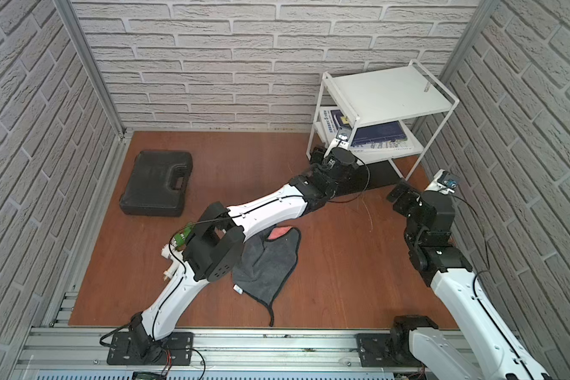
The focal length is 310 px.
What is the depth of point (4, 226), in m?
0.682
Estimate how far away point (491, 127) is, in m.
0.864
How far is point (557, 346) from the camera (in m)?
0.683
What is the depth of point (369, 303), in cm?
83.0
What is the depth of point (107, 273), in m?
0.885
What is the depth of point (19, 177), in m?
0.724
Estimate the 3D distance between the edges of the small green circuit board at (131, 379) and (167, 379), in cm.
8.8
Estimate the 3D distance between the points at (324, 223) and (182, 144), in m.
0.603
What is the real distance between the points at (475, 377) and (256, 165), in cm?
80.3
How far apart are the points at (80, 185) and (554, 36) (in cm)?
131.2
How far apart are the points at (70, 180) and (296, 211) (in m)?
0.711
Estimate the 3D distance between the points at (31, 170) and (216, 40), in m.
0.630
